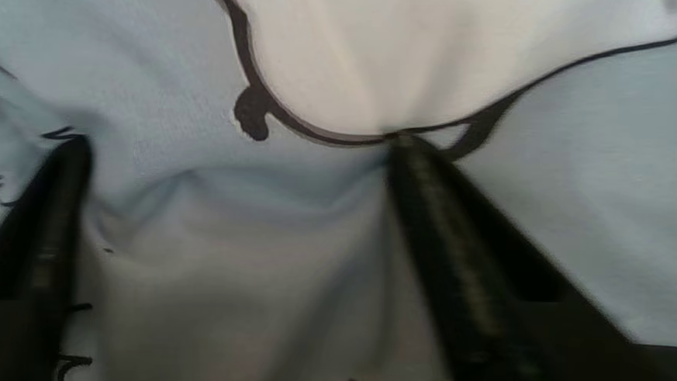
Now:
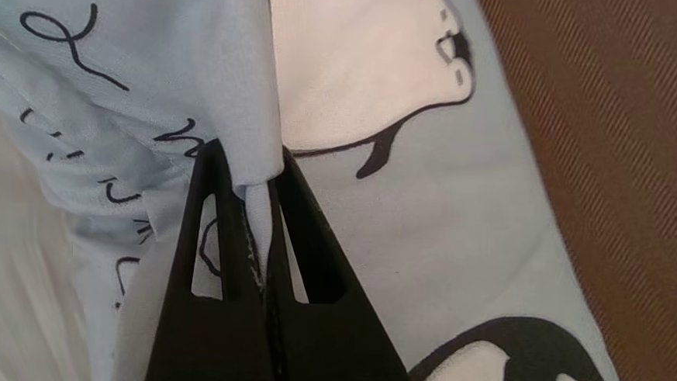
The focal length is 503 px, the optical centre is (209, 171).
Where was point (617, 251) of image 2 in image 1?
out of view
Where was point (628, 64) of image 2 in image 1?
out of view
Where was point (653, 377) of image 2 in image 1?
out of view
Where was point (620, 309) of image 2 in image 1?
out of view
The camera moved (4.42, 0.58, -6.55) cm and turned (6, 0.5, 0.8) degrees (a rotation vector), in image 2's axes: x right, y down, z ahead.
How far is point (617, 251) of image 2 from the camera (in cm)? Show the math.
Match in image 1: out of view, so can't triangulate
Estimated depth ≈ 30.7 cm
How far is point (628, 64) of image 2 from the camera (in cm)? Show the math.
Match in image 1: out of view, so can't triangulate
Estimated depth ≈ 28.3 cm
